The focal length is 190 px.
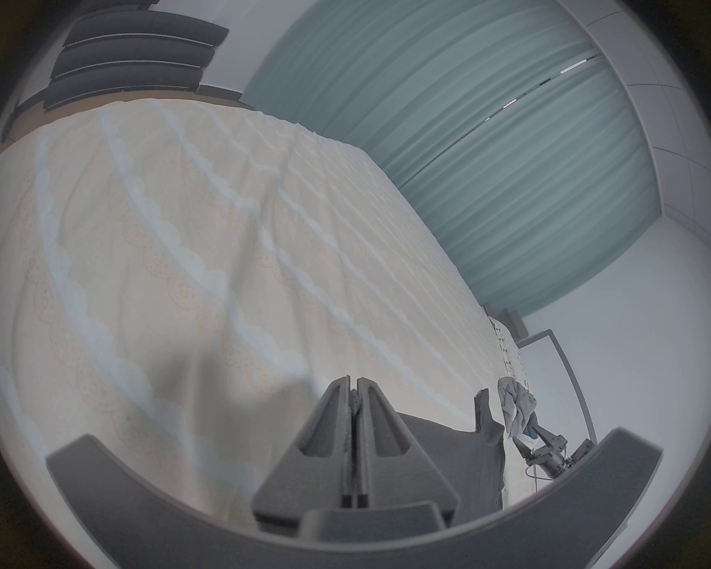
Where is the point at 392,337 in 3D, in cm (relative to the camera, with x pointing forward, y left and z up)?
(23.7, -4.8, -6.7)

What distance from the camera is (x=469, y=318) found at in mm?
675

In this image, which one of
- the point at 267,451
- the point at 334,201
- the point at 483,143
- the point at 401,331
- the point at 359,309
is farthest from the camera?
the point at 483,143

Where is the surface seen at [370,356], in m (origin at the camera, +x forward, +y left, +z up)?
(0.190, -0.016, -0.075)

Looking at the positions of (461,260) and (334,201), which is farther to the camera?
(461,260)

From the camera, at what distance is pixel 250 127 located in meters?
0.242

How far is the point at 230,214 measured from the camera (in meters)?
0.149

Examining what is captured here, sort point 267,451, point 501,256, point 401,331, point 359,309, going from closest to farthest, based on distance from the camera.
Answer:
point 267,451
point 359,309
point 401,331
point 501,256

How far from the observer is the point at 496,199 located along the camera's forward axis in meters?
1.122

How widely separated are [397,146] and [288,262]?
55.70 inches

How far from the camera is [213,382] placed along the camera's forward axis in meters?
0.086

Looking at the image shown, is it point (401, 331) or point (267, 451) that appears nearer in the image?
point (267, 451)

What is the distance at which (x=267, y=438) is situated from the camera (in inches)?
3.50

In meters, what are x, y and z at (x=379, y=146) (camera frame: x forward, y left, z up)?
(1.193, -0.177, 0.986)

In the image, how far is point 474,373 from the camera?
42.4 cm

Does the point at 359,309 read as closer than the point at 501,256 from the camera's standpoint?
Yes

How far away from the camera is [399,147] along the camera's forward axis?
1159mm

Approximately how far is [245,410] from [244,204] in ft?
0.572

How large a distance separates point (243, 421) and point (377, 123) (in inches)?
63.96

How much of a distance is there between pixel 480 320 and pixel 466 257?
65.2 cm

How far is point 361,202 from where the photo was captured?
16.68 inches

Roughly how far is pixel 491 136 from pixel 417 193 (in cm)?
69.2
